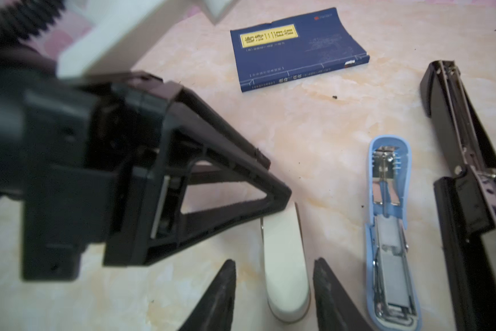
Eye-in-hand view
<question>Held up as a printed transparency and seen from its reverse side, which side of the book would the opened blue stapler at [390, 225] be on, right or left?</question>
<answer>left</answer>
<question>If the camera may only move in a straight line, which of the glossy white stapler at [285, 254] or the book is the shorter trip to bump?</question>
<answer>the glossy white stapler</answer>
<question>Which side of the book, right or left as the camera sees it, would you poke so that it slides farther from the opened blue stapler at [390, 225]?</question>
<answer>right</answer>
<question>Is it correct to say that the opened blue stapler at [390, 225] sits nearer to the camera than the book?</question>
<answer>yes</answer>
